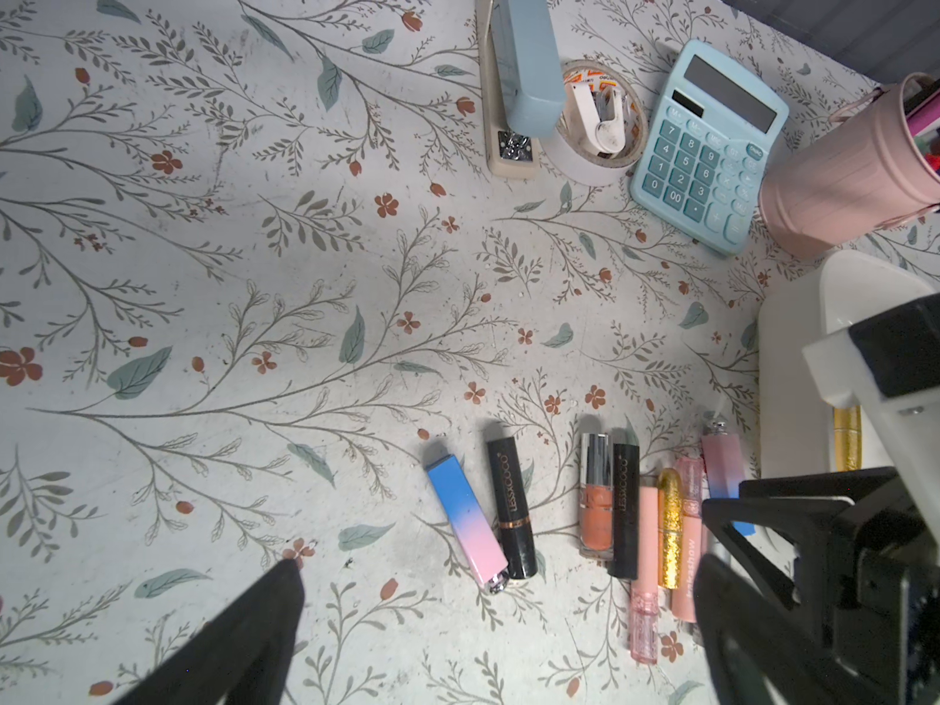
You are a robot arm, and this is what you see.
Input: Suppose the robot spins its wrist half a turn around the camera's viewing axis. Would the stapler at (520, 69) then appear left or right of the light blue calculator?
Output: right
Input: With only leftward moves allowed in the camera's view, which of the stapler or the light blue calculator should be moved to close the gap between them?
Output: the light blue calculator
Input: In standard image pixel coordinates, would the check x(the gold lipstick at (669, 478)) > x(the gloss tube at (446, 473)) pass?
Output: yes
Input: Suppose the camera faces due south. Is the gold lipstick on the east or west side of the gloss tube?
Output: west
